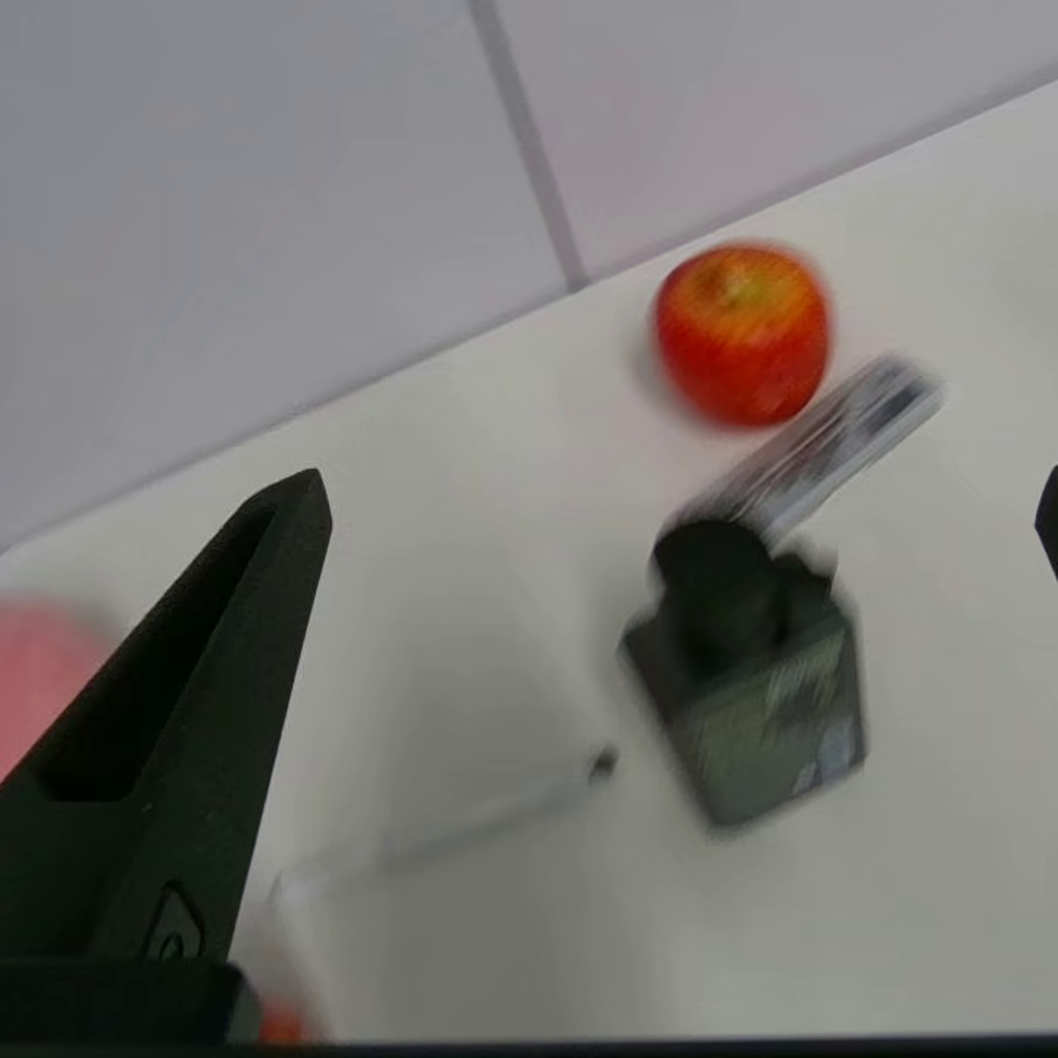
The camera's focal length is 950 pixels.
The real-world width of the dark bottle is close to six centimetres.
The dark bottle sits twenty-six centimetres from the camera.
